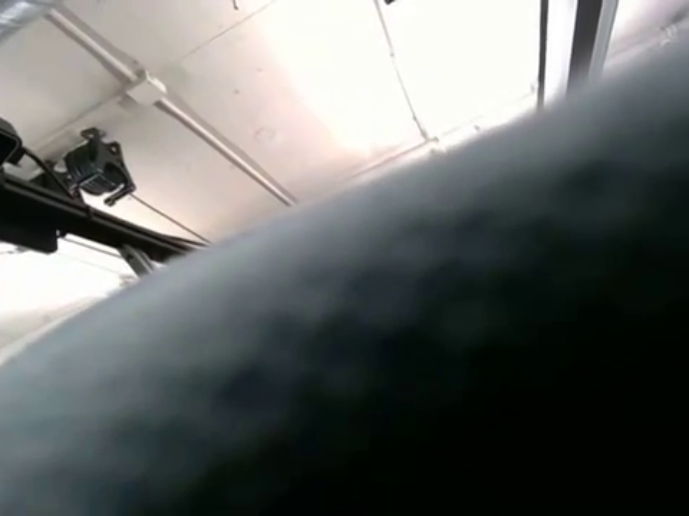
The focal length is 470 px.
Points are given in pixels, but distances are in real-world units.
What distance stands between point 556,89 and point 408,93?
3.678 ft

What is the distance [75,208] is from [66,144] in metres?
1.89

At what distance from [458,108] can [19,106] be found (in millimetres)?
2100

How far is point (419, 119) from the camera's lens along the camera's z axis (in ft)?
8.53

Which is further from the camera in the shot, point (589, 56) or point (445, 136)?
point (445, 136)

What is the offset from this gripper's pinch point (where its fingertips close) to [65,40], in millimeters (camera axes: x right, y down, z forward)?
(-1062, -837, 1642)

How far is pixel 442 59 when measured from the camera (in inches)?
88.93

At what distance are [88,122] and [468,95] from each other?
1.89 meters

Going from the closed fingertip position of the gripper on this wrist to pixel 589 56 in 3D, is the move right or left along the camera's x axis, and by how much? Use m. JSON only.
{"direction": "right", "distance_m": 0.672}

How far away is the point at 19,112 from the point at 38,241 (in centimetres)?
182.3

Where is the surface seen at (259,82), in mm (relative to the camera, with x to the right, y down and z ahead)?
(-393, -811, 2147)

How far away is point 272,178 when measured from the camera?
2749 millimetres

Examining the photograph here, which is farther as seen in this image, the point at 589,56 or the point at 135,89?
the point at 135,89

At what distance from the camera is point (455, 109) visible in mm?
2596

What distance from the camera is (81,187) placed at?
2.03 m

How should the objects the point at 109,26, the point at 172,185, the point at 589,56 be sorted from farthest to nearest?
the point at 172,185, the point at 109,26, the point at 589,56

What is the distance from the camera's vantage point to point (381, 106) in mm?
2460

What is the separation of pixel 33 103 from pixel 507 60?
2201 mm

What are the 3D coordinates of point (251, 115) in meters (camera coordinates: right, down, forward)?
(-0.456, -0.705, 2.301)

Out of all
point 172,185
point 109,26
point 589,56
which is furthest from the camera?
point 172,185

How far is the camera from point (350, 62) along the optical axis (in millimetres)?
2168

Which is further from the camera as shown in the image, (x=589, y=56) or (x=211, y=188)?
(x=211, y=188)

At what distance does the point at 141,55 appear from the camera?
74.11 inches

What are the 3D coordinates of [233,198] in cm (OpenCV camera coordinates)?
(-66.5, -35.7, 279.6)

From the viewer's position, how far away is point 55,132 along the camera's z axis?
2.06 meters

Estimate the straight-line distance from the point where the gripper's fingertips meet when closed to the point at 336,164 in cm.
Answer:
273.6
